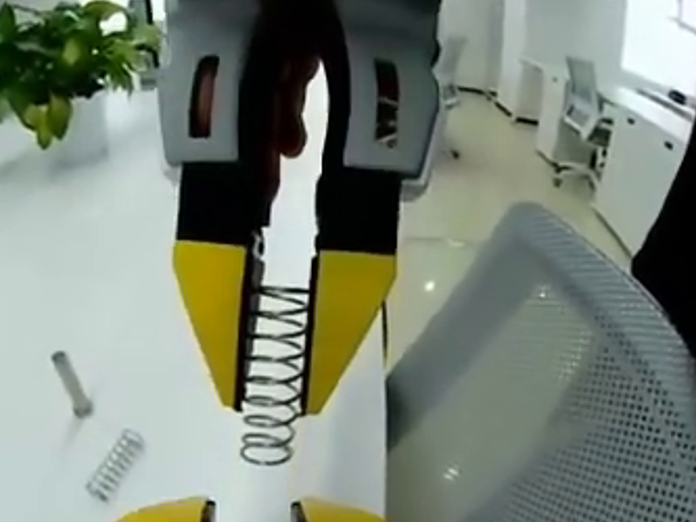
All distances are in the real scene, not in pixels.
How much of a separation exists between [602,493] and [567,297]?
4.11 inches

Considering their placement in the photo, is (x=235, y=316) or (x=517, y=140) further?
(x=517, y=140)

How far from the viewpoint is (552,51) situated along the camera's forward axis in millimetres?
3836

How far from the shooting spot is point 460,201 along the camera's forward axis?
8.545 ft

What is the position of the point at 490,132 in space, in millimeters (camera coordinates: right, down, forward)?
(1414, -1246, 4032)

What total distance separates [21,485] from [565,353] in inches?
13.58

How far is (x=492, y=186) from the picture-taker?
285.1cm

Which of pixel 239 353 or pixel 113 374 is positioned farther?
pixel 113 374

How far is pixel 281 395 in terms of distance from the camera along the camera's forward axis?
4.85 inches

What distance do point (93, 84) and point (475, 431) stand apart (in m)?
0.758

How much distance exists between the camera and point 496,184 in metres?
2.877

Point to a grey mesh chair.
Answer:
(586, 470)

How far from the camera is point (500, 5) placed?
14.584 ft

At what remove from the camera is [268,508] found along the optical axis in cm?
22.9

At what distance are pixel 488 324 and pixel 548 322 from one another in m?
0.049

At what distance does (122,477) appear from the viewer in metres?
0.229

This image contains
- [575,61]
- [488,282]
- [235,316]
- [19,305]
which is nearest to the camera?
[235,316]

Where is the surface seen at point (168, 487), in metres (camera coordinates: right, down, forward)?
(-0.107, 0.140, 0.230)
